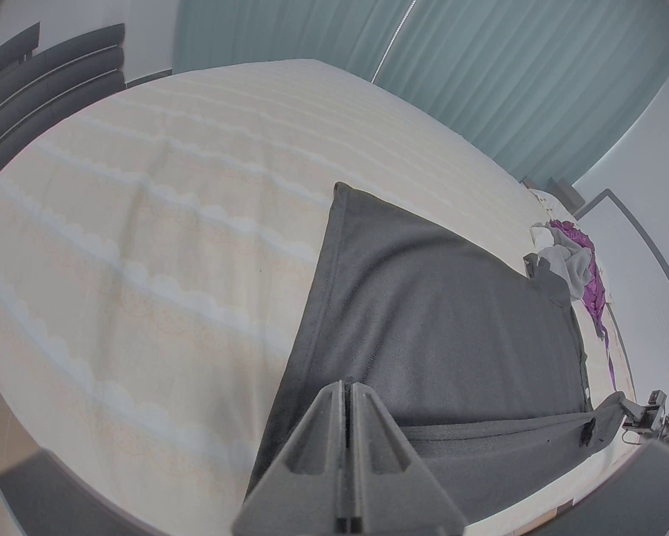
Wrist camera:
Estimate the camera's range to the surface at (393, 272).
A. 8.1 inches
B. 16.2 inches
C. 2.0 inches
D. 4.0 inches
A
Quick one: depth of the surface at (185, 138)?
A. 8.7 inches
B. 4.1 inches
A
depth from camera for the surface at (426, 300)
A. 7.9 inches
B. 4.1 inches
A
